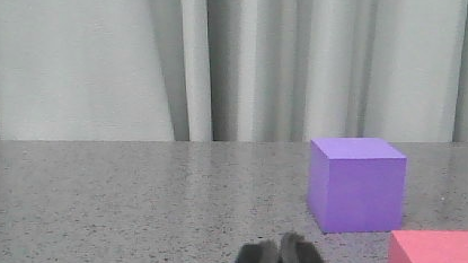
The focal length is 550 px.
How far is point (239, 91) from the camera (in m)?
0.670
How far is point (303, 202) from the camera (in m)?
0.482
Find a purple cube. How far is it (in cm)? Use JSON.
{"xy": [356, 186], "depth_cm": 41.4}
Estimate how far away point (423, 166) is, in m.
0.599
